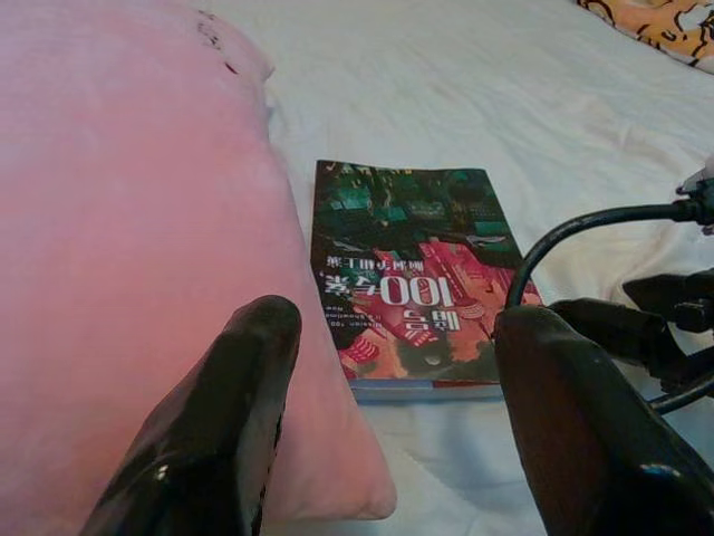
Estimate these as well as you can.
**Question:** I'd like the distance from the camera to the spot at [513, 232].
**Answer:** About 33.6 cm.

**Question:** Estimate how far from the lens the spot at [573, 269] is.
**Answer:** About 31.3 cm.

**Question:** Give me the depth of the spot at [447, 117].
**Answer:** About 46.4 cm.

